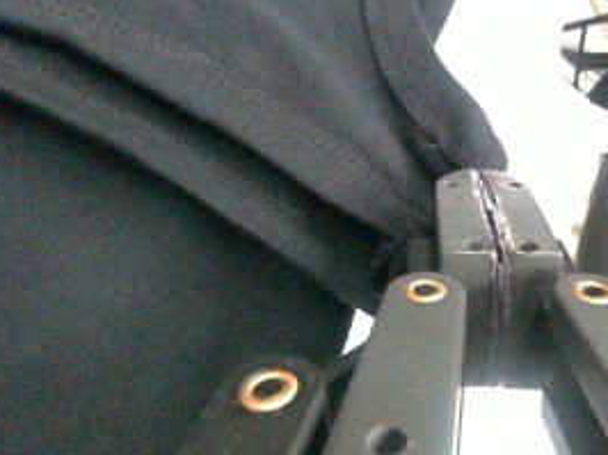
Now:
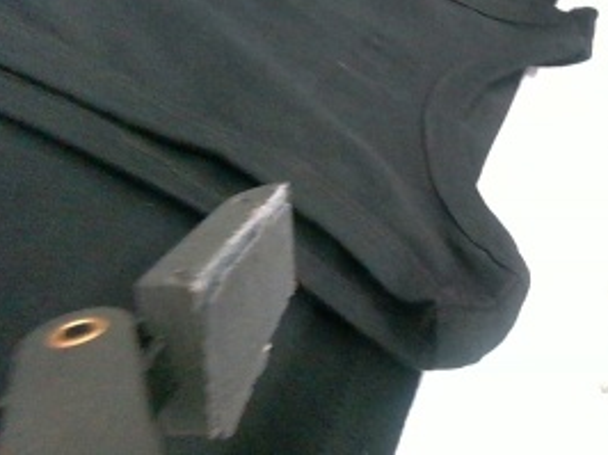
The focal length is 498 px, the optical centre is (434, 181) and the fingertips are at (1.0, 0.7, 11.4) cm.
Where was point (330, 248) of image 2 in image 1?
[235, 153]
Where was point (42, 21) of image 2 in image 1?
out of view
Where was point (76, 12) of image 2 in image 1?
out of view
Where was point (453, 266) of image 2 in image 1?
[408, 167]
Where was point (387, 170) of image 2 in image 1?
[314, 51]
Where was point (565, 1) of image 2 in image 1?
out of view
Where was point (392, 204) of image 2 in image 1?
[322, 94]
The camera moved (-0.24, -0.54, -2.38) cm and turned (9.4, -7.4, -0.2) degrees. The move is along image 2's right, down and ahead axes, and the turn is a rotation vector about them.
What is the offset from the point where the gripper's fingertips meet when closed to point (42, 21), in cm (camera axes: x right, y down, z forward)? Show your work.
In image 1: out of view, so can't triangulate
Estimated depth ≈ 15.3 cm
Right of the camera ≈ -12.2 cm
Down from the camera ≈ -5.0 cm
From the fingertips = (right, down, depth) − fingertips = (-12.2, -5.0, 15.3) − (1.0, 0.7, 11.4) = (-13.2, -5.7, 3.9) cm
Would closing now pinch that exact spot? no
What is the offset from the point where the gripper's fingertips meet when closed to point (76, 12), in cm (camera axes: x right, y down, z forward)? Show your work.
In image 1: out of view, so can't triangulate
Estimated depth ≈ 16.0 cm
Right of the camera = (x − centre x) × depth ÷ focal length = (76 − 434) × 16.0 ÷ 498 = -11.5 cm
Down from the camera = (y − centre y) × depth ÷ focal length = (12 − 181) × 16.0 ÷ 498 = -5.4 cm
From the fingertips = (right, down, depth) − fingertips = (-11.5, -5.4, 16.0) − (1.0, 0.7, 11.4) = (-12.5, -6.1, 4.6) cm
Would closing now pinch that exact spot? no
